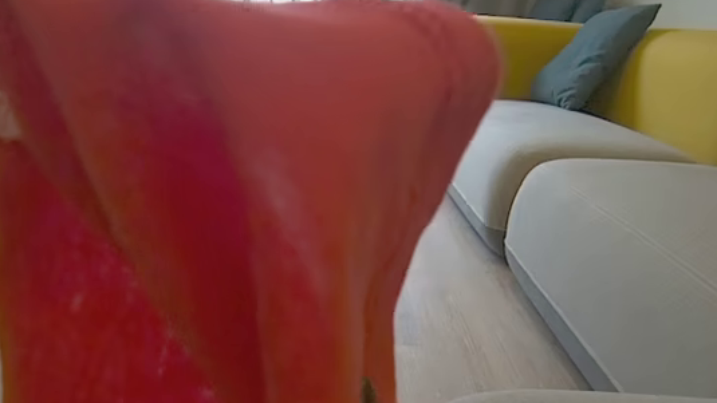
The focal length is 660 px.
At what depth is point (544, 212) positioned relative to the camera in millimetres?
1510

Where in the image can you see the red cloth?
[154, 265]

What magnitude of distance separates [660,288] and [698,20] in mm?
2064

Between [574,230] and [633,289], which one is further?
[574,230]

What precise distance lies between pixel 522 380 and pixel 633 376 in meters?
0.292

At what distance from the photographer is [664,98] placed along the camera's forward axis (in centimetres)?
217.0

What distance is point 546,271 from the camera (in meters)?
1.433

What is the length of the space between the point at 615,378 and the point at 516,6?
2.996m

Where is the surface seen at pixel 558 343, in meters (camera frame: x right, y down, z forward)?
(0.431, 0.310, 1.436)

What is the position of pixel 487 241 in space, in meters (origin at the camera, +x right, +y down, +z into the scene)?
(0.371, 0.122, 1.946)

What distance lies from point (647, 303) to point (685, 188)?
45.2cm

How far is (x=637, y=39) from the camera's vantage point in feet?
8.113

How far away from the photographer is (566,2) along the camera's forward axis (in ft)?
11.285

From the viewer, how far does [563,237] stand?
1370 millimetres

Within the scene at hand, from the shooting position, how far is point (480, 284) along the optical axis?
5.713 feet

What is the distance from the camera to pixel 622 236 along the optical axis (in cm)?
114.3
